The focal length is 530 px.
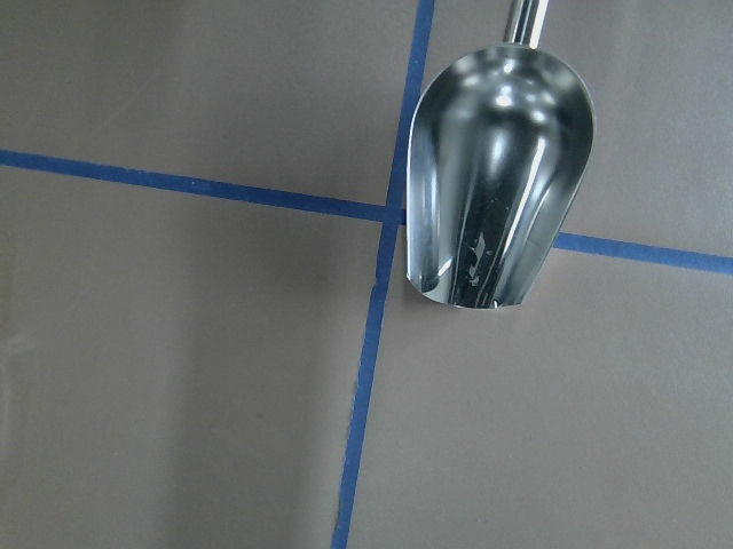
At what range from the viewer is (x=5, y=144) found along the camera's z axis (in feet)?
1.117

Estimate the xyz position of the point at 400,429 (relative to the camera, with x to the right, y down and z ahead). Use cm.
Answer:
(2.1, 10.0, 33.6)

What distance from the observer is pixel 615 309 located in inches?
12.82

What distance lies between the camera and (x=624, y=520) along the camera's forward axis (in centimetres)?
33.1

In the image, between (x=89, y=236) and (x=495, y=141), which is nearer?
(x=495, y=141)

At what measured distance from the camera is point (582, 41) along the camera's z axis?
319 millimetres

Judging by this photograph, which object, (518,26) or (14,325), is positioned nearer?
(518,26)

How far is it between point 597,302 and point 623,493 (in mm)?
121

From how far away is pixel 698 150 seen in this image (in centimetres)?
31.8

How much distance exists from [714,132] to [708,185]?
0.032m

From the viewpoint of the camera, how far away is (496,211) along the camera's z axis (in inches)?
11.59

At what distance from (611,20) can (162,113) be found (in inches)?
11.08

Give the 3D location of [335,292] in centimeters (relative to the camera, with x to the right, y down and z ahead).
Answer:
(-2.1, 1.2, 33.4)

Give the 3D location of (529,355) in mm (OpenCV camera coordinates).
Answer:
(101, 51, 330)

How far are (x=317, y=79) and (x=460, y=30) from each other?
0.303ft

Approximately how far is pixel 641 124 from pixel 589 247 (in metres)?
0.080

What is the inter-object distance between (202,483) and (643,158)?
0.344m

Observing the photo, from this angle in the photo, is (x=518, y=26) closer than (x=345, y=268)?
Yes

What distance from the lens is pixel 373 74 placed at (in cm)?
32.7

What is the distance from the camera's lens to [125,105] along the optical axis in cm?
33.6

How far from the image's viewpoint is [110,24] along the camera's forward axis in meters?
0.334
